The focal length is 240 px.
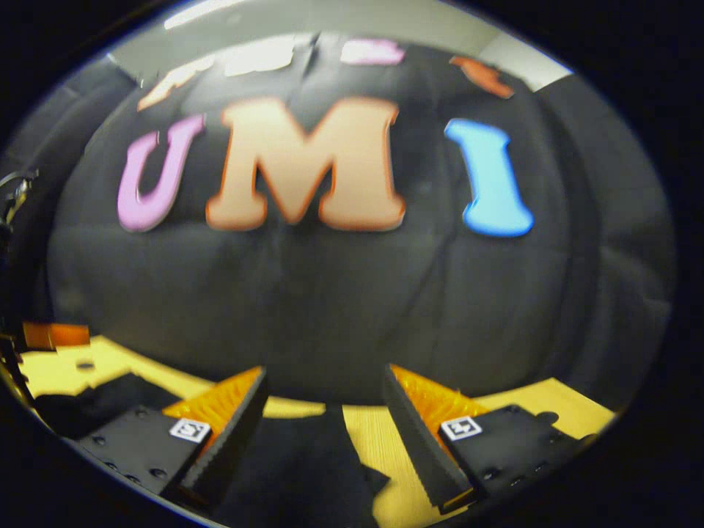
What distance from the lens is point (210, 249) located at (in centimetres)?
38.2

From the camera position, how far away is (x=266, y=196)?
15.56 inches

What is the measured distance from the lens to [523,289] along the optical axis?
1.353 ft

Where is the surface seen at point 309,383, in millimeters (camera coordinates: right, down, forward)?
(-71, 238, 375)

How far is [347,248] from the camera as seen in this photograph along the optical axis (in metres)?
0.398

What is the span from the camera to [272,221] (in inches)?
15.46

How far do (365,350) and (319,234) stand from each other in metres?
0.236

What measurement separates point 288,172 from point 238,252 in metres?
0.187

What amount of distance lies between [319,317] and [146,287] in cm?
37.8

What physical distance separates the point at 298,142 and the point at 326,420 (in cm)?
52.9

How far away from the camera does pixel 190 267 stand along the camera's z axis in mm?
377

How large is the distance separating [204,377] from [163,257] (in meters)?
0.289

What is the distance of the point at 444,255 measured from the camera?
40.7 cm

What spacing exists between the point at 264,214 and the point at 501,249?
452 mm

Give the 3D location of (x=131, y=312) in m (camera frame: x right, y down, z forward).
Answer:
(-0.488, 0.108, 0.359)

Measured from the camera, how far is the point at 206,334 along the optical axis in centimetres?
36.9

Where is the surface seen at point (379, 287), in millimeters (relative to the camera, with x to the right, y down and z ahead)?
(46, 42, 396)

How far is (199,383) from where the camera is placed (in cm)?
30.1
